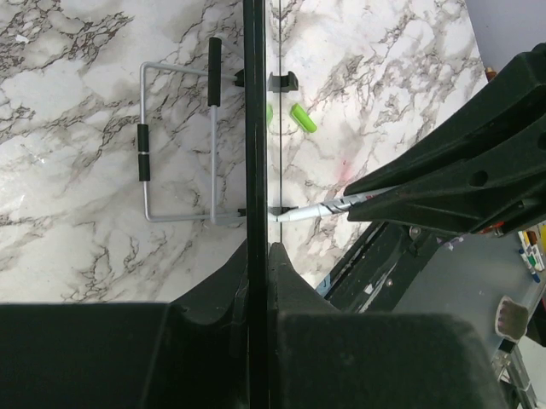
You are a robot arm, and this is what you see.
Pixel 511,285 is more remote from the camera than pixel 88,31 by 500 millimeters.
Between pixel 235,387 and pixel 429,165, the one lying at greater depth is pixel 429,165.
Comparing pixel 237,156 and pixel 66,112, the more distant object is pixel 237,156.
